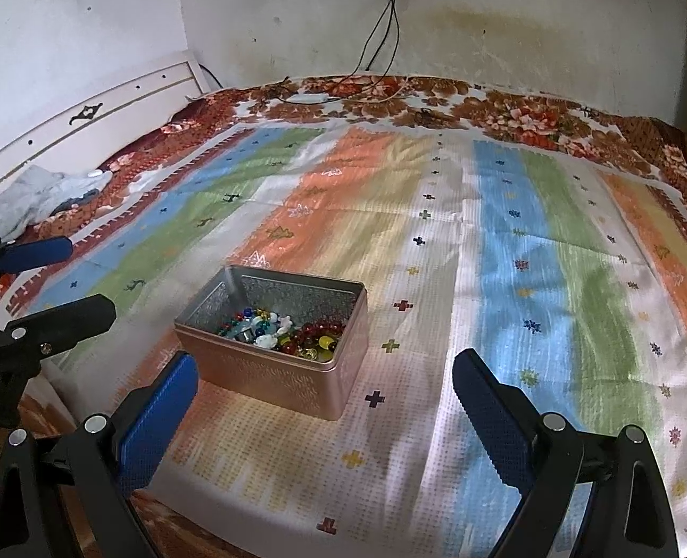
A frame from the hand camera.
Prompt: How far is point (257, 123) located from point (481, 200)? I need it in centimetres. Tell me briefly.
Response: 74.4 centimeters or so.

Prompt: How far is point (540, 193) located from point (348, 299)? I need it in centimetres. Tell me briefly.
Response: 46.1 centimeters or so.

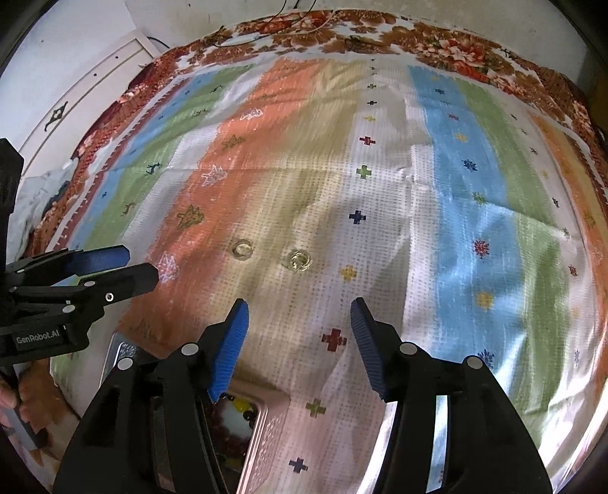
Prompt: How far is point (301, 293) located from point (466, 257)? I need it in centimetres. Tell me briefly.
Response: 16.6 centimeters or so.

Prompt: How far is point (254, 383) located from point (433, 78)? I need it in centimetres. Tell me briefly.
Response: 60.8 centimeters or so.

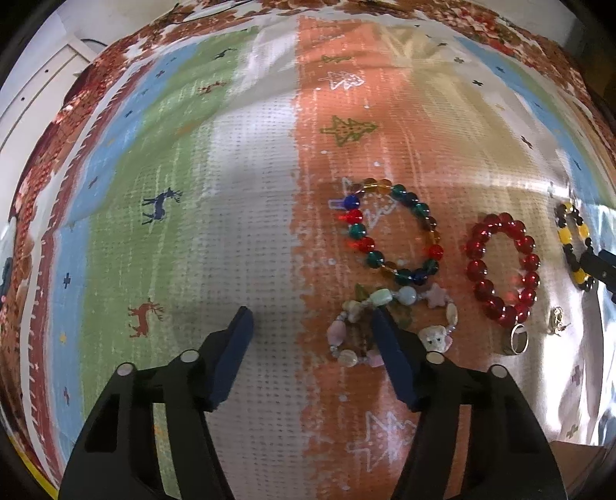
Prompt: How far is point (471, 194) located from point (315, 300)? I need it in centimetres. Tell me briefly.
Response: 12.8 centimeters or so.

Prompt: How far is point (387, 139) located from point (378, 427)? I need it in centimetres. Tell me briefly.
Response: 18.3 centimeters or so.

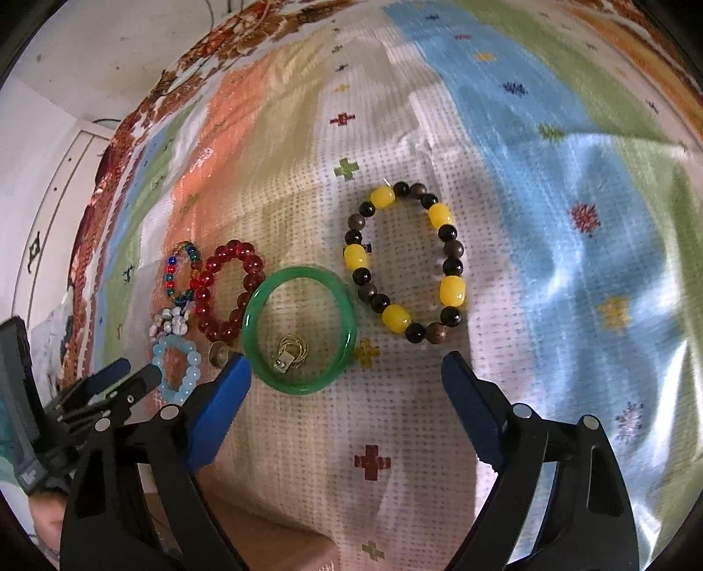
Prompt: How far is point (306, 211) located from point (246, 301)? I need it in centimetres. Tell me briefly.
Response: 7.1 centimeters or so.

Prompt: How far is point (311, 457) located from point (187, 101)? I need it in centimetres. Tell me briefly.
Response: 70.2 centimeters or so.

